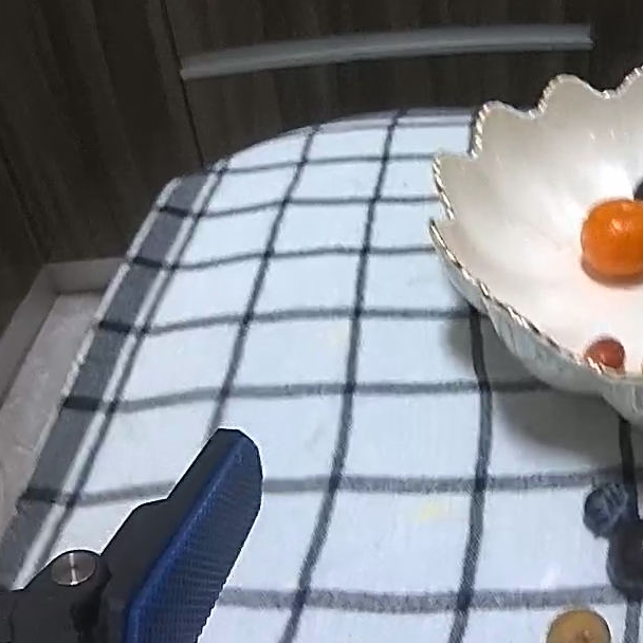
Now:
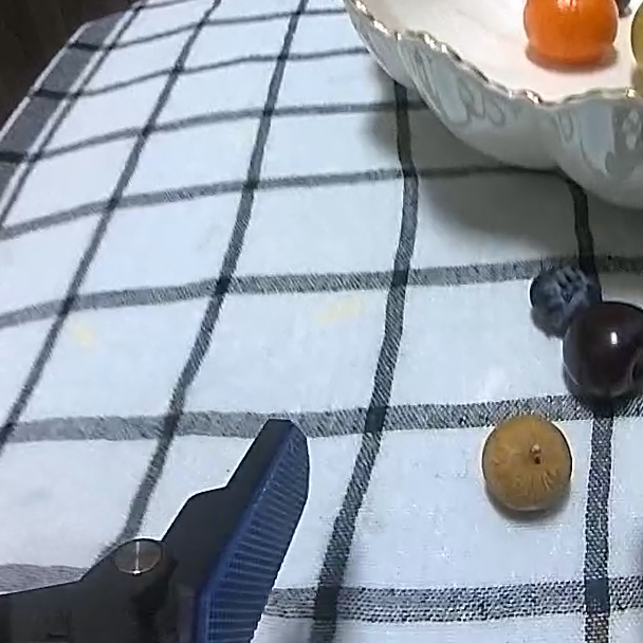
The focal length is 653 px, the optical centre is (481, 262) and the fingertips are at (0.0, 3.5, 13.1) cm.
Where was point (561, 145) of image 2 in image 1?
[613, 401]
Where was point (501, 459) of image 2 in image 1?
[560, 641]
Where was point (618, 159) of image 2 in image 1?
out of view
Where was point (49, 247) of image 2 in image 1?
[169, 428]
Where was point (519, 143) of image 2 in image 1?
[579, 390]
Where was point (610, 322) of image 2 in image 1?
out of view
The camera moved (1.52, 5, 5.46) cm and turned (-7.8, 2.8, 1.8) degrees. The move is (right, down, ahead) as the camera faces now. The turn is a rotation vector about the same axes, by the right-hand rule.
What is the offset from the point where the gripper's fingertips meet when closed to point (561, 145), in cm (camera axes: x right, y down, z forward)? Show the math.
Match in image 1: (613, 401)
Lens distortion: small
Corrected for the turn = (613, 401) rotated by (7.8, -2.8, -1.8) degrees = (581, 306)
Disparity in y = 306 − 145 = 161 px
Pixels from centre = 306 − 262 = 44 px
Depth = (focal length × move down − pixels from centre × move ahead) / disparity = (653 × 5 − 44 × 5.46) / 161 = (3265 − 240.24) / 161 = 3024.76 / 161 = 18.8 cm
Right of the camera = (x − centre x) × depth / focal length = (561 − 481) × 18.8 / 653 = 2.3 cm
Down from the camera = (y − centre y) × depth / focal length = (145 − 262) × 18.8 / 653 = -3.4 cm
From the fingertips = (right, down, depth) − fingertips = (2.3, -3.4, 18.8) − (0.0, 3.5, 13.1) = (2.3, -6.9, 5.7) cm
Would the fingertips close on that exact spot? no
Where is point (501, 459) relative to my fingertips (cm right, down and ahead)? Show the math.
Match in image 1: (560, 641)
Lens distortion: too large to triangulate
Depth ≈ 14.3 cm
Right of the camera ≈ 0.5 cm
Down from the camera ≈ 4.5 cm
From the fingertips = (right, down, depth) − fingertips = (0.5, 4.5, 14.3) − (0.0, 3.5, 13.1) = (0.5, 1.0, 1.2) cm
Would the fingertips close on that exact spot? maybe
